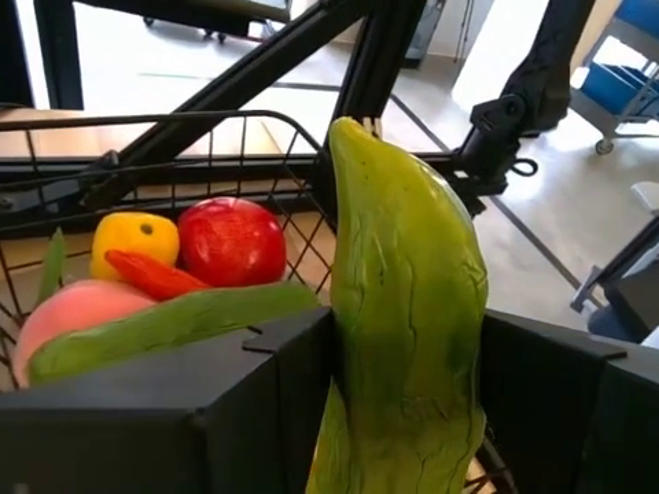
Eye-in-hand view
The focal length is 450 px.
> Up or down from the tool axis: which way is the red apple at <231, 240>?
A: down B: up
A
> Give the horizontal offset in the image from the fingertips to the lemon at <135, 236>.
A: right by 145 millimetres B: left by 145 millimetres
B
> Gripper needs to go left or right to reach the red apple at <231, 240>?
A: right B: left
B
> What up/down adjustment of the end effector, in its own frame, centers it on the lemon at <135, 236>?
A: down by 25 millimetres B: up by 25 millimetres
A
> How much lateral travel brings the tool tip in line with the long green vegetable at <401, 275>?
left by 2 millimetres
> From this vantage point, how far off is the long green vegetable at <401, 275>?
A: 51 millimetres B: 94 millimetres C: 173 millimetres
B
